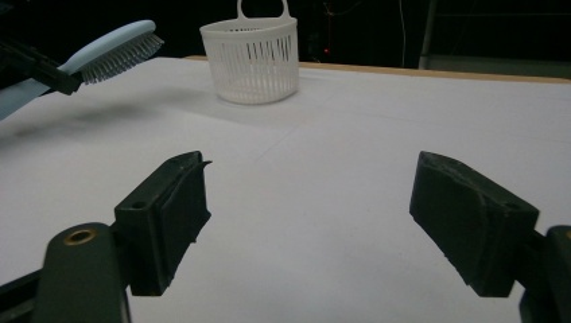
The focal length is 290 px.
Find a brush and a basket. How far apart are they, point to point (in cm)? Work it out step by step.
Brush: at (124, 49), depth ≈ 36.3 cm
Basket: at (251, 45), depth ≈ 34.3 cm
Gap across the image ≈ 16.1 cm
Depth gap = 36.3 − 34.3 = 2.0 cm
Total distance = √(gap across the image² + depth gap²) = √(16.1² + 2.0²) = 16.2 cm
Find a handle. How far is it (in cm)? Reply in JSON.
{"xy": [243, 16], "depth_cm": 42.8}
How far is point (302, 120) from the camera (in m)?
0.341
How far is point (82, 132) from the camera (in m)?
0.377
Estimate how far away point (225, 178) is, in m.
0.260
